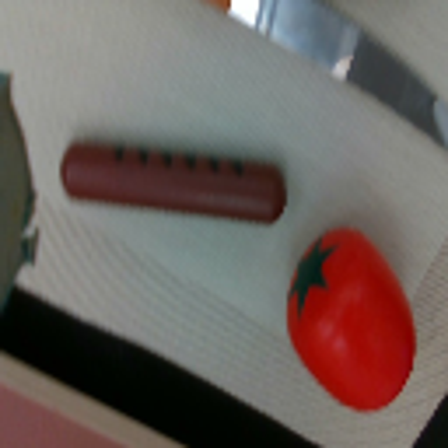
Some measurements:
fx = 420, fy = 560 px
Q: Starting a slow upward pan at the bottom of the picture, which would a viewer see before the other: the dark brown sausage seen at [173, 180] or the round red tomato seen at [355, 320]?
A: the round red tomato
Q: If you stood in front of the camera, facing it, which way, right or left, would you turn your head to look straight at the round red tomato seen at [355, 320]?
A: left
Q: Is the strip of image to the left of the round red tomato seen at [355, 320] narrower than the strip to its right?
A: no
